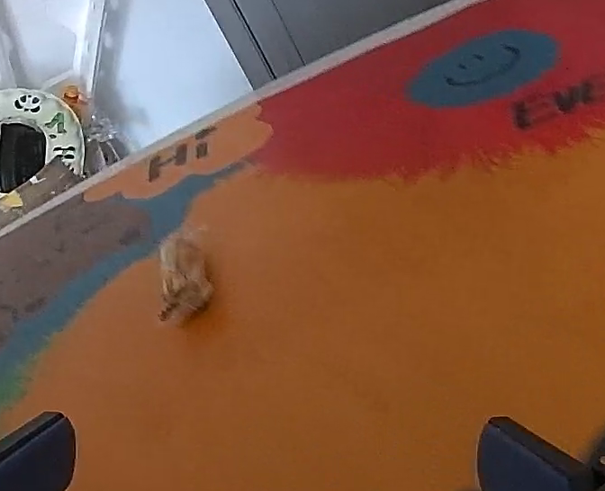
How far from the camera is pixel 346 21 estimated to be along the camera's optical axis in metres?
1.844

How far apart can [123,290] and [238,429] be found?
14.6cm

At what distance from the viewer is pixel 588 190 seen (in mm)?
253

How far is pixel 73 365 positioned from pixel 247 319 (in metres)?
0.100

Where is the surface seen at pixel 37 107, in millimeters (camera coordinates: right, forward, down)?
(-646, 1535, -342)

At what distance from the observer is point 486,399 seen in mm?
201

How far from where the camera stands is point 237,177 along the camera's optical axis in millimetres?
398

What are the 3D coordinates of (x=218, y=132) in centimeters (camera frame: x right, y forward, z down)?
(-5.9, 46.9, -8.0)

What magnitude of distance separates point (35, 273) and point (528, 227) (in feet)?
1.047

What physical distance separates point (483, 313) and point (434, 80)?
200mm

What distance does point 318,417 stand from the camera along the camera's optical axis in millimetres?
226

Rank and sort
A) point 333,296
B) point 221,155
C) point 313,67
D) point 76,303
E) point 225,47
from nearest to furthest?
point 333,296, point 76,303, point 221,155, point 313,67, point 225,47

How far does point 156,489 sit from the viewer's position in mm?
230

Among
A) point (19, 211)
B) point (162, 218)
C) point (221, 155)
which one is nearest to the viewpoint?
point (162, 218)

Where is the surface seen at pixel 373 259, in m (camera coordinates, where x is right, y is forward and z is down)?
(0.030, 0.282, 0.006)

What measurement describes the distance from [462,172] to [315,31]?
5.428 feet

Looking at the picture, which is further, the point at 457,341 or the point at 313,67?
the point at 313,67

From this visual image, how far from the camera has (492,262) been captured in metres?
0.248

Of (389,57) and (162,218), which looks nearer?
(162,218)

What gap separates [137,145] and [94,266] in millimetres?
1641

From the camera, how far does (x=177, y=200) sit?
41.1 cm

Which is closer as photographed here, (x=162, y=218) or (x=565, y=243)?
(x=565, y=243)

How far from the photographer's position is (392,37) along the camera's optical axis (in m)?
0.472
